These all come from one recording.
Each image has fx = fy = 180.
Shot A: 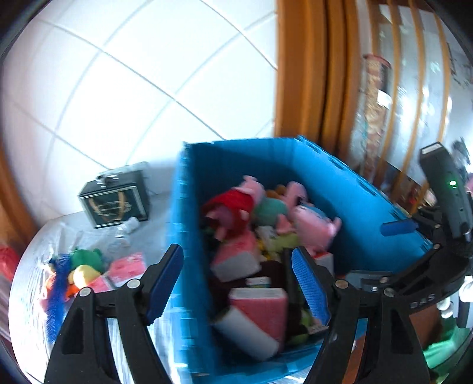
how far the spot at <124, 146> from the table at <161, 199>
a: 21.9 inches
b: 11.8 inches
b: 11.8 inches
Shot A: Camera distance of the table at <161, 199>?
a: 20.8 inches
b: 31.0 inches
b: 31.0 inches
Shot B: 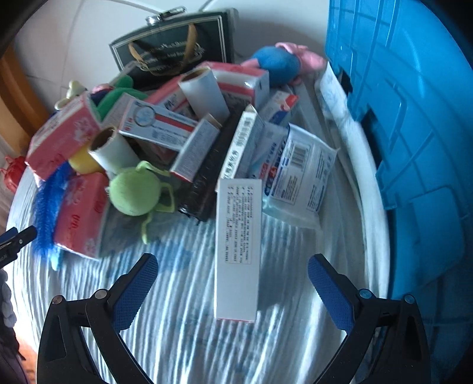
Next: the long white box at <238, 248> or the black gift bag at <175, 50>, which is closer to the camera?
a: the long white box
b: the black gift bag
a: the long white box
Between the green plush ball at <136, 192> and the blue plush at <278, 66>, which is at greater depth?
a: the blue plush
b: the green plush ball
a: the blue plush
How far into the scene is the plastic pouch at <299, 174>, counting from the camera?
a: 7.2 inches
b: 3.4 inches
a: 7.2 inches
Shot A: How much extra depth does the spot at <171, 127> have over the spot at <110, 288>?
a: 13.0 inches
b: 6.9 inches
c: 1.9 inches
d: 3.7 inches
a: 13.0 inches
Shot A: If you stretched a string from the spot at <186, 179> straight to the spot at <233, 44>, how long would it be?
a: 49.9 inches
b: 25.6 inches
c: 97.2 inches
b: 25.6 inches
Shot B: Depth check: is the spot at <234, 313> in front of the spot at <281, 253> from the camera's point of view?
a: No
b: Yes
b: Yes
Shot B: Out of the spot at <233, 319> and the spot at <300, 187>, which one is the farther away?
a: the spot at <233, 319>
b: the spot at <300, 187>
b: the spot at <300, 187>
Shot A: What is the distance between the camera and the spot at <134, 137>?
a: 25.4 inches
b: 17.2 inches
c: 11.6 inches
a: 25.4 inches
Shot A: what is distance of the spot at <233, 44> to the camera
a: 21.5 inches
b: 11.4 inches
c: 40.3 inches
a: 21.5 inches
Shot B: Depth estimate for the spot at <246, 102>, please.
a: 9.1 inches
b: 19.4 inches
a: 9.1 inches
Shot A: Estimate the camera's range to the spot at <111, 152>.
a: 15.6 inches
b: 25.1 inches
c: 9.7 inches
b: 25.1 inches
